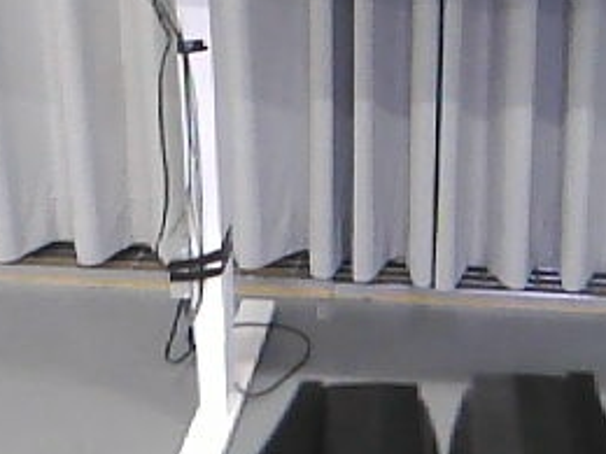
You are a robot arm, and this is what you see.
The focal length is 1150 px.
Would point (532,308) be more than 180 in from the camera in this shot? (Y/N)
N.

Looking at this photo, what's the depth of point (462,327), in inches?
Approx. 79.7 in.

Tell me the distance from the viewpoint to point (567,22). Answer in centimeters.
Approx. 188.7 cm.

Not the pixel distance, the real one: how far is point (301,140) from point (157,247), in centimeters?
Approx. 35.4 cm.

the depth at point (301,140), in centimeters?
Approx. 207.7 cm.

